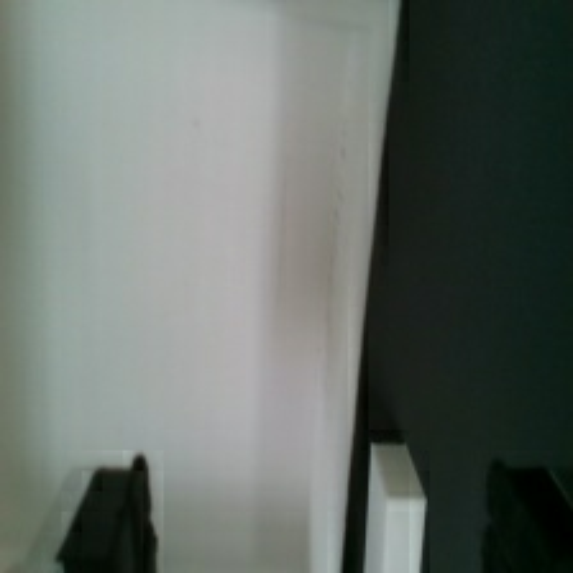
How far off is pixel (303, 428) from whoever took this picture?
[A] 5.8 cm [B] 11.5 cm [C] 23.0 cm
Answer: C
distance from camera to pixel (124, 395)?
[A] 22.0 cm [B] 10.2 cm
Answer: A
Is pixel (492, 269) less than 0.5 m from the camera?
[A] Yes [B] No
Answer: A
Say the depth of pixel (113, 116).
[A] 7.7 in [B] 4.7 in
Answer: A
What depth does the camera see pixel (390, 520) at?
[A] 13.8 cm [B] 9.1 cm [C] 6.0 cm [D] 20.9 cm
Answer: D
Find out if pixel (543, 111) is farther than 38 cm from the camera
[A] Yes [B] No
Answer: B
